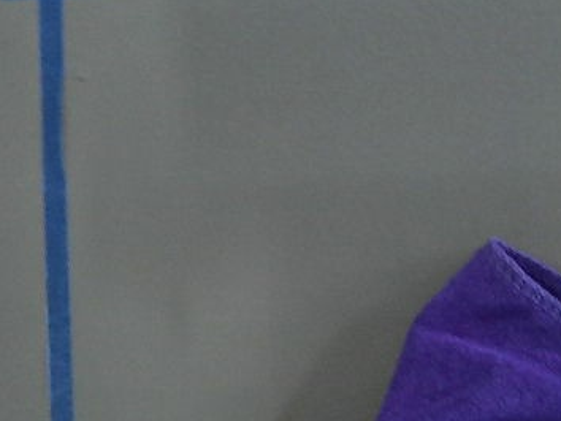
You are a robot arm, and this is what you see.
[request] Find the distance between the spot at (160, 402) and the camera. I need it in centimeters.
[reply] 28 cm.
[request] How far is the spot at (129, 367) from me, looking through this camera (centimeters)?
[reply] 28 cm.
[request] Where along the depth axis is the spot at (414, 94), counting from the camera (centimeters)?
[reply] 27 cm.
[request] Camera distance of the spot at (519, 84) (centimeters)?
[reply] 26 cm.
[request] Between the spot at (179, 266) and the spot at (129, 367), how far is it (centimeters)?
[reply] 5 cm.
